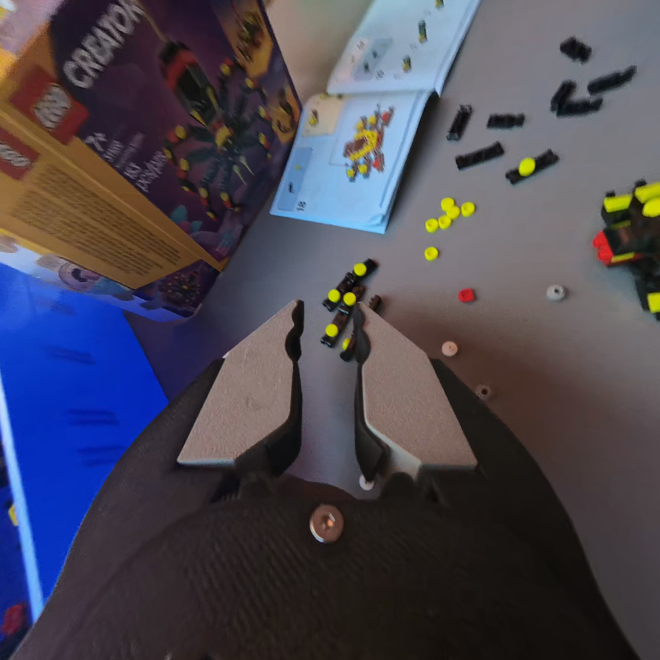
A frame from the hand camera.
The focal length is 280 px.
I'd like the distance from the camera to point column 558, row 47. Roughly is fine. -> Approx. 20 cm.
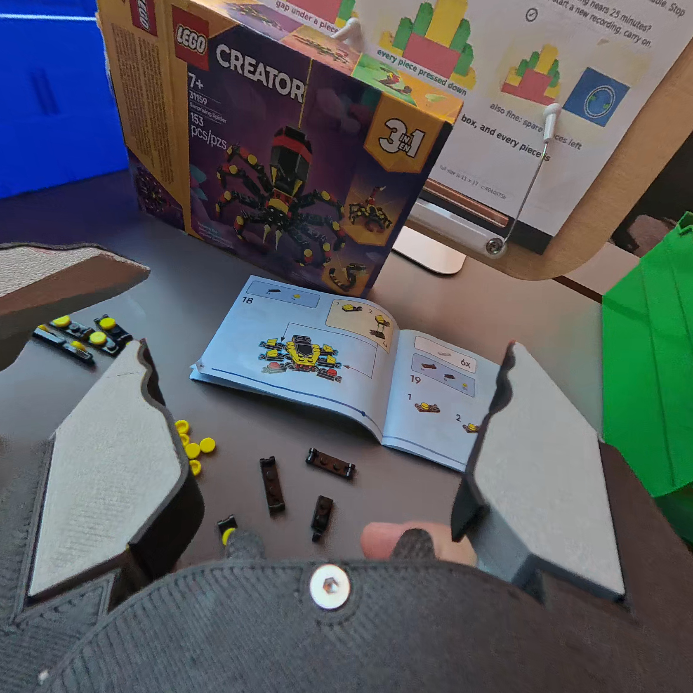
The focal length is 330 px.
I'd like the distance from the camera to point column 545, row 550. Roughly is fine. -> Approx. 6 cm.
